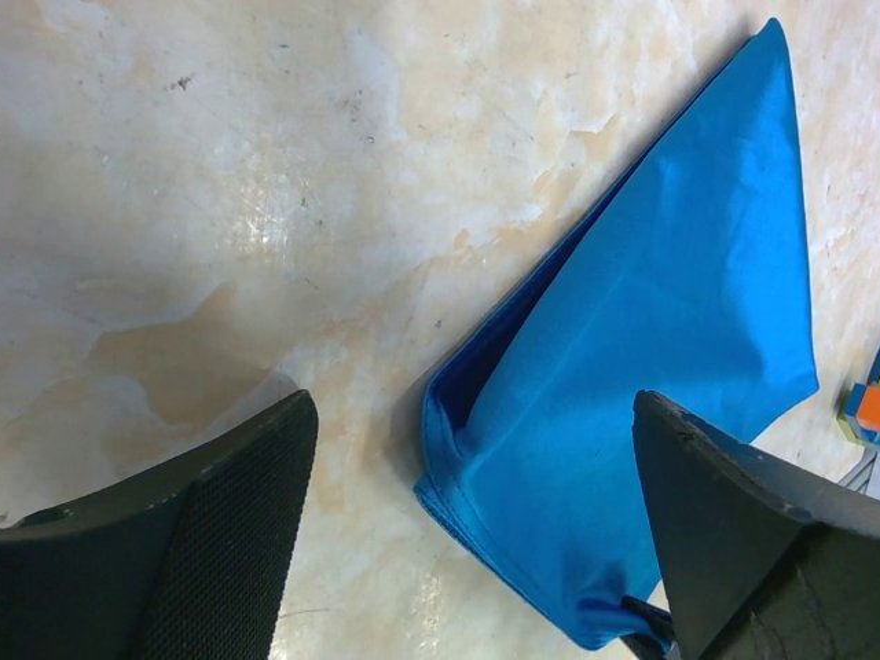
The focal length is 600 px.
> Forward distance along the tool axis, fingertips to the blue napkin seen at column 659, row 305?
Around 9.3 cm.
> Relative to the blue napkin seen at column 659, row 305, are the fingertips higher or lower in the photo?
Lower.
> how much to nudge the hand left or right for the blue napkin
8.1 cm right.
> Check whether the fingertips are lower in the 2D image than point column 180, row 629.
No.
